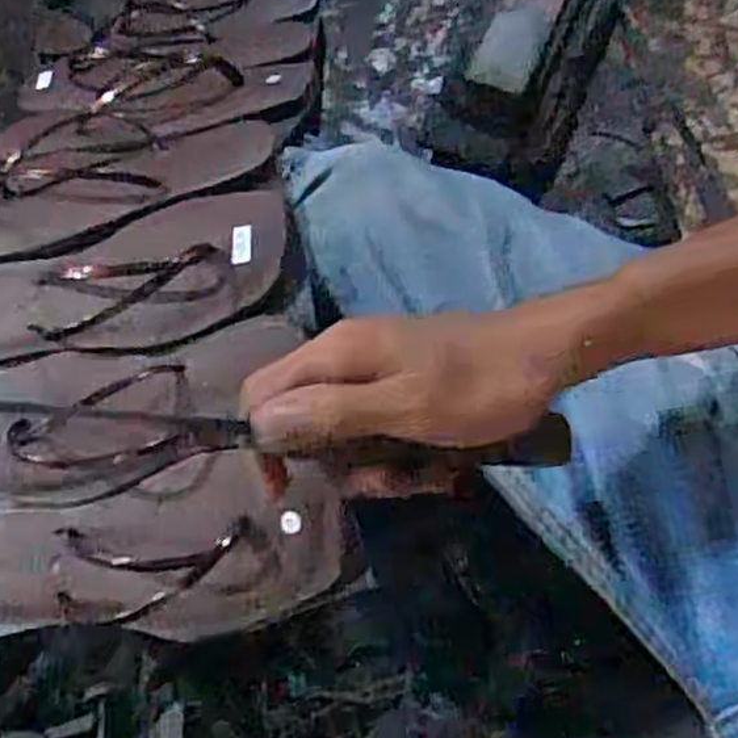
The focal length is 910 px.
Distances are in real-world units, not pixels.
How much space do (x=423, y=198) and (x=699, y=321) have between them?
212 mm

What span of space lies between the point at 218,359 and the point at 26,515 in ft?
0.547

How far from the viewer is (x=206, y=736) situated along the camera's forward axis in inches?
25.63

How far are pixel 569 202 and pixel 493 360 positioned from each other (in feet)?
1.377

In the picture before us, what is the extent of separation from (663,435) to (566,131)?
0.358 metres

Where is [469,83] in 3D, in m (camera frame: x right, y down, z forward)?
(0.088, -0.248, 0.760)

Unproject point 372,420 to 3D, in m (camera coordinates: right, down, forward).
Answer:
(0.001, 0.019, 0.378)

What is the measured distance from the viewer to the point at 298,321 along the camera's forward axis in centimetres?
56.1

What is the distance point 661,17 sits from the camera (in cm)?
79.3

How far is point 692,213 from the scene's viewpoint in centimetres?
75.0

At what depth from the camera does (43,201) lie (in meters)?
0.628

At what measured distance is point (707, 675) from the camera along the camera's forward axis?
0.455 meters

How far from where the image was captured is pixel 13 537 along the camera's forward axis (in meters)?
0.605

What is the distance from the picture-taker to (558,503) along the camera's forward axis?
0.510 meters

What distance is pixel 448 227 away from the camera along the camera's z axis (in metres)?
0.565

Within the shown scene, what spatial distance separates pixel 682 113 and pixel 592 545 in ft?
1.458

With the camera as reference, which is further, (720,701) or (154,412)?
(154,412)

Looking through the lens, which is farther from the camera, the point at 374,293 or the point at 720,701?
the point at 374,293

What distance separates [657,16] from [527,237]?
366mm

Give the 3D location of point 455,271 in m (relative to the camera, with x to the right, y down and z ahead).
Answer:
(0.053, -0.062, 0.560)
